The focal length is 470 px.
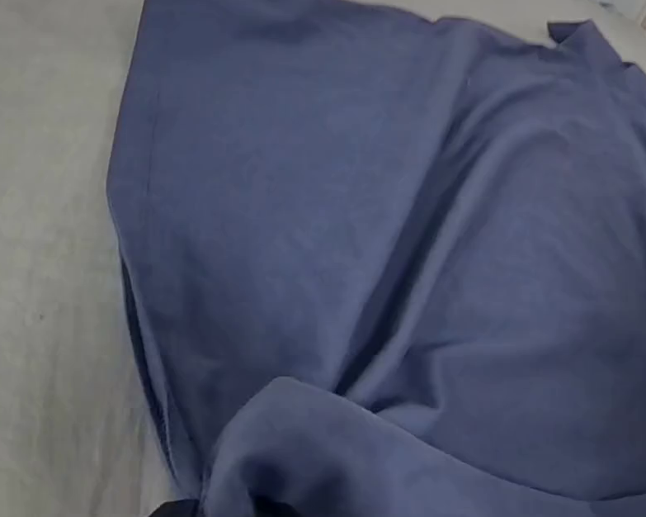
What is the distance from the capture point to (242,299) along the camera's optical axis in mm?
184

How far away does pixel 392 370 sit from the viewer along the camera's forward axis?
0.184 meters

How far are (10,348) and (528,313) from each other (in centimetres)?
24.1

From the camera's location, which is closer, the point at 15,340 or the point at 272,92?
the point at 15,340

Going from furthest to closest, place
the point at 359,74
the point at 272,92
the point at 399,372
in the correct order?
1. the point at 359,74
2. the point at 272,92
3. the point at 399,372

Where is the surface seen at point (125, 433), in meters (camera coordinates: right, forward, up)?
(-0.066, 0.141, -0.060)

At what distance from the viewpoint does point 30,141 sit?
200 millimetres

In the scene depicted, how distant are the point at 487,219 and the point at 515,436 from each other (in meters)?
0.123

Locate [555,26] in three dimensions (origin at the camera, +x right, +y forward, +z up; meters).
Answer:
(0.303, 0.509, 0.291)

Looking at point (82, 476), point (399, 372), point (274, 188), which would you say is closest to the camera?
point (82, 476)

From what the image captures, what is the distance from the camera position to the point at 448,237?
0.771ft

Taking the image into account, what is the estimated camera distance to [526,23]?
0.543 metres

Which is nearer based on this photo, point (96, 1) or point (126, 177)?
point (126, 177)

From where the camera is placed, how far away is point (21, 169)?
7.44 inches

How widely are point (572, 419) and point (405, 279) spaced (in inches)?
4.35

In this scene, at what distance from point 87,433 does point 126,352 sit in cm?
3.4

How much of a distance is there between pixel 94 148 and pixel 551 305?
0.836 ft

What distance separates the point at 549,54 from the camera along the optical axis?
0.453 meters

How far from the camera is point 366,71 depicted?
1.053 ft

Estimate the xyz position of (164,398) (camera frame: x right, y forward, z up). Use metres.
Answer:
(-0.054, 0.149, -0.048)

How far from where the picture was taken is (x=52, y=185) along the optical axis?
0.620ft

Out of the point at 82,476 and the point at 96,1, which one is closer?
the point at 82,476

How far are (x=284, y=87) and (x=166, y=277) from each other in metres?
0.157
